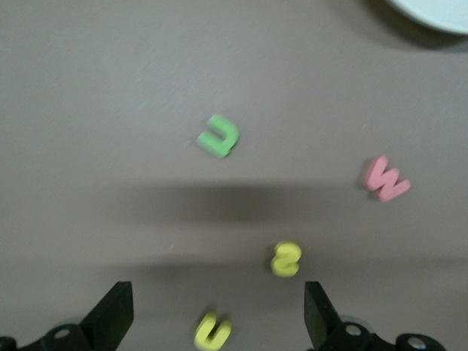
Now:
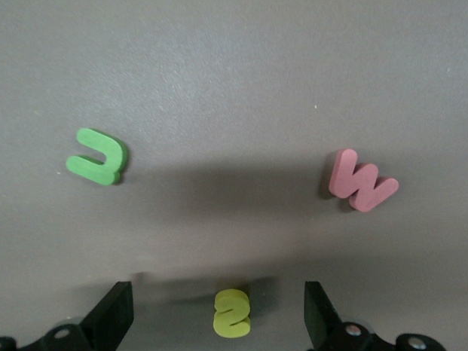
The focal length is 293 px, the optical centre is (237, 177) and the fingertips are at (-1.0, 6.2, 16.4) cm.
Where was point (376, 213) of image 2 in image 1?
[393, 203]
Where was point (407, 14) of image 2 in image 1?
[430, 76]
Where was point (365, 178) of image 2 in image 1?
[390, 178]
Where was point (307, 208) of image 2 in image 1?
[346, 194]
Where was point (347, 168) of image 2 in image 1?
[378, 169]
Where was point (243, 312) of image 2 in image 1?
[295, 258]
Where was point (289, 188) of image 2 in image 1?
[338, 178]
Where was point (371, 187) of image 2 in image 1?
[392, 184]
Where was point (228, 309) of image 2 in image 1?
[285, 255]
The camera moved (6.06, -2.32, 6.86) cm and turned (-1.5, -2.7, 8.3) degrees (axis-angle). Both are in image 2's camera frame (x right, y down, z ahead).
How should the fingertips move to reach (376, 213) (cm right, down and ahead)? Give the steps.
Same point in image 1: (393, 203)
Lens distortion: small
With the camera's turn undone = (393, 203) rotated by (1.5, 2.7, -8.3) degrees = (413, 172)
Parallax in y = 172 - 213 = -41 px
Pixels from centre = 172 - 177 = -5 px
Depth = (focal length * move down - pixels from centre * move ahead) / parallax = (293 * (-2.32) - (-5) * 6.86) / (-41) = (-679.76 - (-34.3)) / (-41) = -645.46 / (-41) = 15.7 cm
Right of the camera = (x - centre x) * depth / focal length = (376 - 237) * 15.7 / 293 = 7.4 cm
Down from the camera = (y - centre y) * depth / focal length = (213 - 177) * 15.7 / 293 = 1.9 cm
Offset = (right, down, depth) - fingertips = (7.4, 1.9, 15.7) - (-1.0, 6.2, 16.4) = (8.4, -4.3, -0.7) cm
Would the fingertips close on that exact spot? no
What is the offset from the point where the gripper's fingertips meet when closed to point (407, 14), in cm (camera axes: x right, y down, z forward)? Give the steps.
Same point in image 1: (430, 76)
Lens distortion: small
With the camera's turn undone = (430, 76) rotated by (1.5, 2.7, -8.3) degrees = (435, 35)
Parallax in x = 435 - 407 = 28 px
Pixels from centre = 435 - 237 = 198 px
Depth = (focal length * move right - pixels from centre * move ahead) / parallax = (293 * 6.06 - 198 * 6.86) / 28 = (1775.58 - 1358.28) / 28 = 417.3 / 28 = 14.9 cm
Right of the camera = (x - centre x) * depth / focal length = (407 - 237) * 14.9 / 293 = 8.6 cm
Down from the camera = (y - centre y) * depth / focal length = (14 - 177) * 14.9 / 293 = -8.3 cm
Offset = (right, down, depth) - fingertips = (8.6, -8.3, 14.9) - (-1.0, 6.2, 16.4) = (9.6, -14.5, -1.5) cm
Would the fingertips close on that exact spot? no
